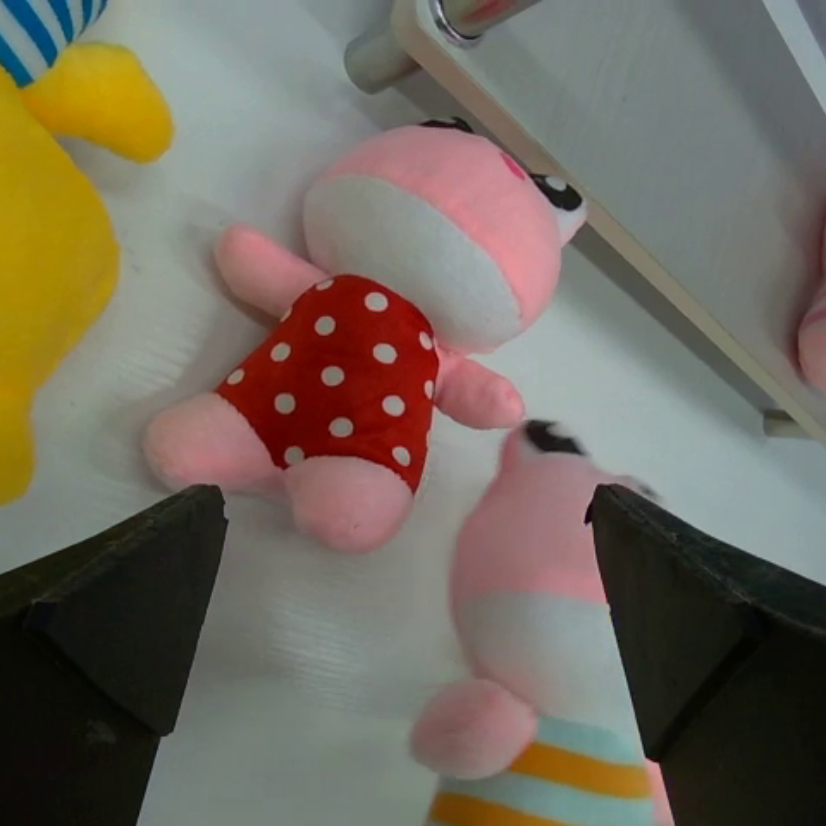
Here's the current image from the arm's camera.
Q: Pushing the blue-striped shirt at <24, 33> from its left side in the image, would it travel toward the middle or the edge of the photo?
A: the middle
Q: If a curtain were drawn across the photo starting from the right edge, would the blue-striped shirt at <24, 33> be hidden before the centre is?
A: no
